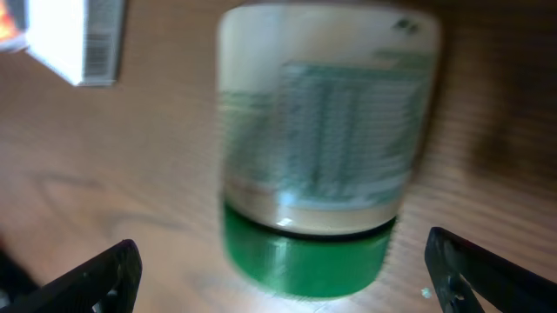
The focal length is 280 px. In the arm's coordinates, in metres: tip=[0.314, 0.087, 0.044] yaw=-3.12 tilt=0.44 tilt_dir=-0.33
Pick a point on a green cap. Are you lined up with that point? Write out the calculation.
Green cap: at (305, 260)
Where the gripper would land: (275, 258)
Offset right in the image ~ 0.011 m
Offset up in the image ~ 0.004 m
Image right, in the arm's axes = (cos(yaw), sin(yaw)) = (cos(-3.12), sin(-3.12)) = (-1.000, -0.022)
Image up, in the arm's axes = (-sin(yaw), cos(yaw)) = (0.022, -1.000)
Move = offset right * image right + offset up * image up = 0.011 * (-1.000, -0.022) + 0.004 * (0.022, -1.000) = (-0.011, -0.004) m
New position = tip + move = (0.314, 0.087) + (-0.011, -0.004) = (0.303, 0.083) m
Length of the move = sqrt((-0.011)**2 + (-0.004)**2) = 0.012 m
Lined up (within 0.02 m)? 0.012 < 0.02, so yes
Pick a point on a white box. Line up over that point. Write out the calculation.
White box: at (78, 39)
Where the gripper would land: (275, 258)
Offset right in the image ~ -0.135 m
Offset up in the image ~ 0.079 m
Image right, in the arm's axes = (cos(yaw), sin(yaw)) = (cos(-3.12), sin(-3.12)) = (-1.000, -0.022)
Image up, in the arm's axes = (-sin(yaw), cos(yaw)) = (0.022, -1.000)
Move = offset right * image right + offset up * image up = -0.135 * (-1.000, -0.022) + 0.079 * (0.022, -1.000) = (0.137, -0.076) m
New position = tip + move = (0.314, 0.087) + (0.137, -0.076) = (0.451, 0.011) m
Length of the move = sqrt(0.137**2 + (-0.076)**2) = 0.157 m
Already lined up (within 0.02 m)? 0.157 >= 0.02, so no
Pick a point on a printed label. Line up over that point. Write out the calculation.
Printed label: at (334, 130)
Where the gripper would land: (275, 258)
Offset right in the image ~ 0.018 m
Offset up in the image ~ 0.046 m
Image right, in the arm's axes = (cos(yaw), sin(yaw)) = (cos(-3.12), sin(-3.12)) = (-1.000, -0.022)
Image up, in the arm's axes = (-sin(yaw), cos(yaw)) = (0.022, -1.000)
Move = offset right * image right + offset up * image up = 0.018 * (-1.000, -0.022) + 0.046 * (0.022, -1.000) = (-0.017, -0.046) m
New position = tip + move = (0.314, 0.087) + (-0.017, -0.046) = (0.297, 0.041) m
Length of the move = sqrt((-0.017)**2 + (-0.046)**2) = 0.049 m
Already lined up (within 0.02 m)? 0.049 >= 0.02, so no
